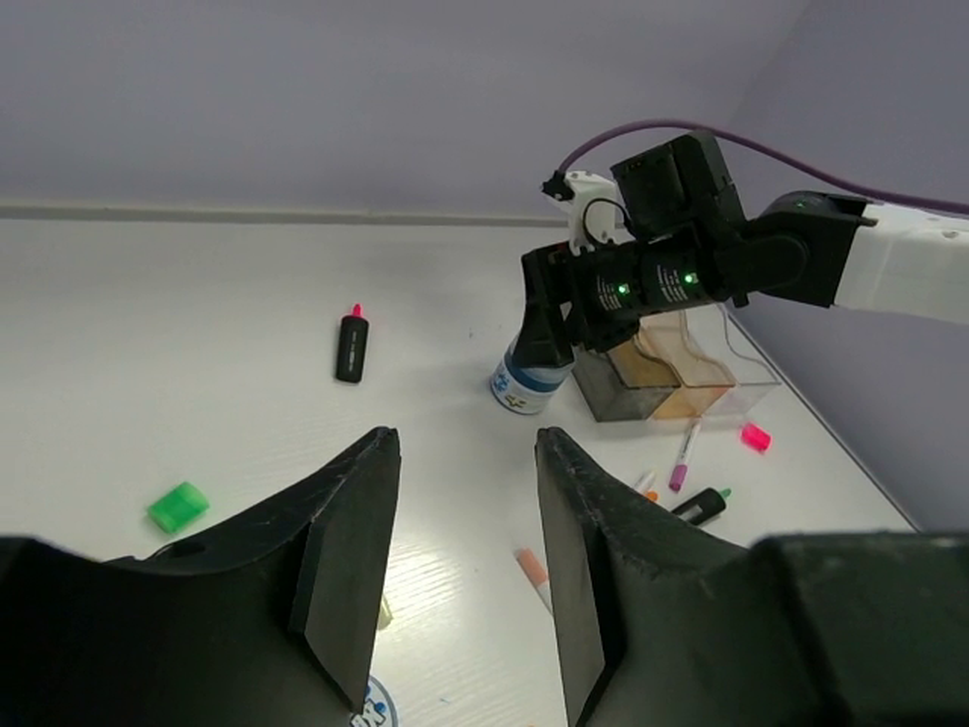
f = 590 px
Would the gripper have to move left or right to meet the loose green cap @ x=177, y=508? For the loose green cap @ x=177, y=508, it's left.
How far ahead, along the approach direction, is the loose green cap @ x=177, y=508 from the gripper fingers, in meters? Roughly 0.101 meters.
